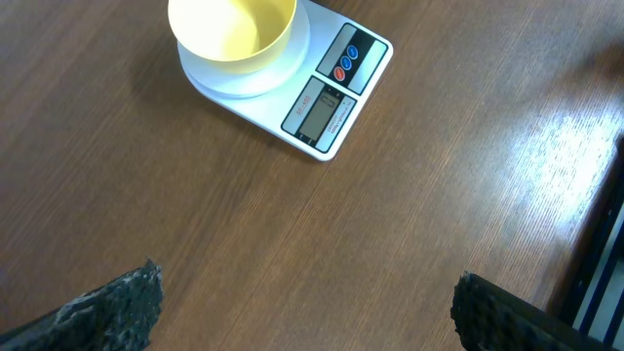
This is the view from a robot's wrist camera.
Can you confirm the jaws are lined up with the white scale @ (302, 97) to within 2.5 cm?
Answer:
yes
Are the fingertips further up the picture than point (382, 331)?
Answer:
yes
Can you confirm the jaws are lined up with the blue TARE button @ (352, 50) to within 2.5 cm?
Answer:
no
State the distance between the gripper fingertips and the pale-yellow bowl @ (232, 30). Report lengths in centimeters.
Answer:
31.0 cm
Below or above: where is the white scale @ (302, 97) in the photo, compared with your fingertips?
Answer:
above
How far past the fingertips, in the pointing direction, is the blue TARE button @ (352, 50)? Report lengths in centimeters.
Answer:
29.6 cm
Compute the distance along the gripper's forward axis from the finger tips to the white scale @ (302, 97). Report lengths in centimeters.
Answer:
26.2 cm
